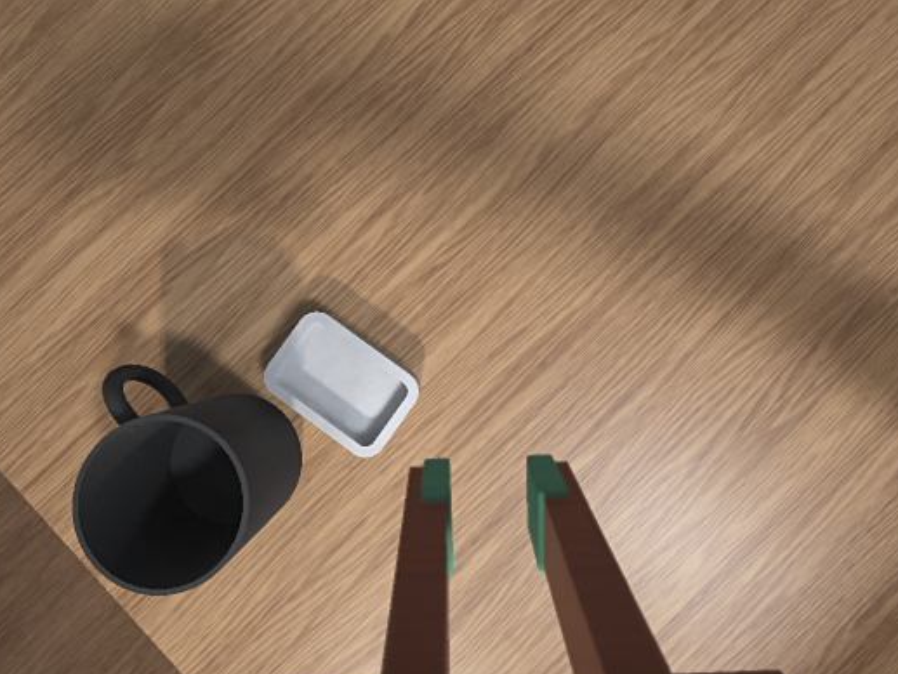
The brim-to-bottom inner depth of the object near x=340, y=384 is 0.015 m.
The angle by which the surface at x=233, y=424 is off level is 90°.
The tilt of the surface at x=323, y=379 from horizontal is 0°.
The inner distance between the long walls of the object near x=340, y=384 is 0.048 m.
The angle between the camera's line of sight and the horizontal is 89°.
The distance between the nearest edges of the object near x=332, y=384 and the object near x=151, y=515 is 0.012 m.
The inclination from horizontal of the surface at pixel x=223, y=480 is 0°.
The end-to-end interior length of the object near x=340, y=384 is 0.078 m.
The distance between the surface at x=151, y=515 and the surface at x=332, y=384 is 0.130 m.
